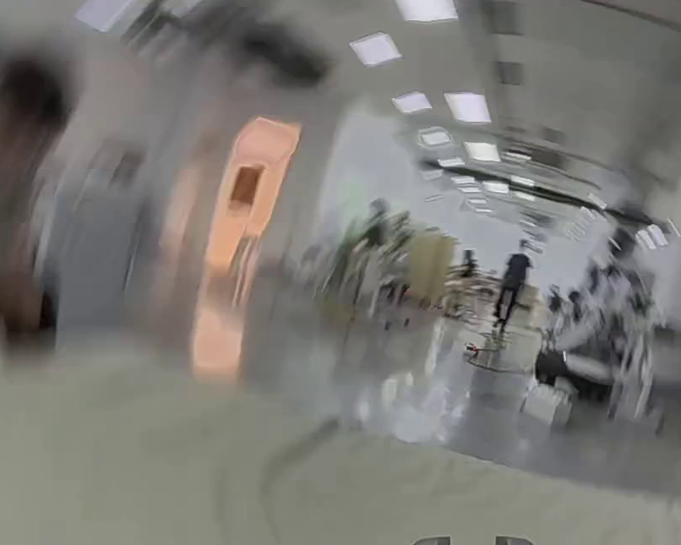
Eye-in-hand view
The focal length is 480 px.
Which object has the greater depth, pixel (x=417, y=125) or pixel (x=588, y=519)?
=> Pixel (x=417, y=125)
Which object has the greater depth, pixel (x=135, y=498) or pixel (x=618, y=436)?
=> Pixel (x=618, y=436)
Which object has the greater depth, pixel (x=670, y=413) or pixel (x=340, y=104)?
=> Pixel (x=340, y=104)
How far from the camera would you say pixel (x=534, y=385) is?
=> 3.71 m
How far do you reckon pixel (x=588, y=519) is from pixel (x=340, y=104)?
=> 7.20 m
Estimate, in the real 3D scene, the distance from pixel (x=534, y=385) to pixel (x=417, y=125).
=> 4.72 m
